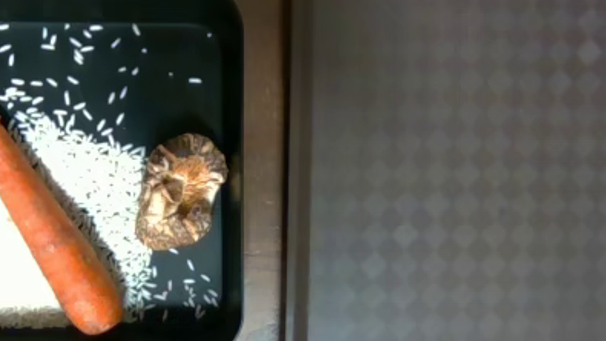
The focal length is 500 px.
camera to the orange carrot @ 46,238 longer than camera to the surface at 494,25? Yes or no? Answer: No
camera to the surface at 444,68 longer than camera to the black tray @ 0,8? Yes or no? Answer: Yes
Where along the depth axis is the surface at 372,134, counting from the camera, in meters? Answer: 0.293 meters
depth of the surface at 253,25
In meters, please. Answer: 0.283 meters
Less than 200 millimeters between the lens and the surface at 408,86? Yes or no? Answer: No
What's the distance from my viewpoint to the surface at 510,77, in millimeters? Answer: 307 millimeters
